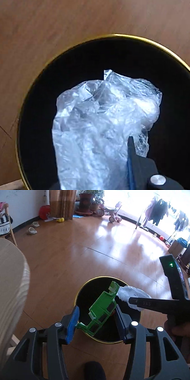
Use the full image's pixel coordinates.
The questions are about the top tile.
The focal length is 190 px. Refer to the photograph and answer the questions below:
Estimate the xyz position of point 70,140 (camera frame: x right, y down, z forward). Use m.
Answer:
(-0.012, 0.022, 0.091)

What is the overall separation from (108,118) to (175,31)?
45.0 cm

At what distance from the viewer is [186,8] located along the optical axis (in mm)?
463

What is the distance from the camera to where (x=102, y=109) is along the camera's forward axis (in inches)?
4.26

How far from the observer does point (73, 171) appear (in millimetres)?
81

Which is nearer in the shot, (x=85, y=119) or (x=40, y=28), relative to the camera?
(x=85, y=119)

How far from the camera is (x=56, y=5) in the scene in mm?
648

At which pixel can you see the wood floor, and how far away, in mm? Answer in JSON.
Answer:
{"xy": [178, 4], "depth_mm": 475}

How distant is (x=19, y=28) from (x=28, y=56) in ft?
0.541

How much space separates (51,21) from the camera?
0.630 meters

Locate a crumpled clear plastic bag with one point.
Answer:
(101, 137)

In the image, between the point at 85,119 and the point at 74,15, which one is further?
the point at 74,15

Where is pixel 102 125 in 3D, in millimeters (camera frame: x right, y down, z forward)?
(4, 17, 100)

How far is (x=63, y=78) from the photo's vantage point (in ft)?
0.870

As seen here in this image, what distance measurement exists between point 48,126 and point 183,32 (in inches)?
16.19

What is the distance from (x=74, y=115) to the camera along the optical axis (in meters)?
0.102

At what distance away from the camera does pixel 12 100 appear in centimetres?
60.4

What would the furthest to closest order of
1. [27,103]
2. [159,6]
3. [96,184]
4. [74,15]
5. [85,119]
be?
[74,15]
[159,6]
[27,103]
[85,119]
[96,184]

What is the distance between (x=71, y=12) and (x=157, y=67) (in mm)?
490
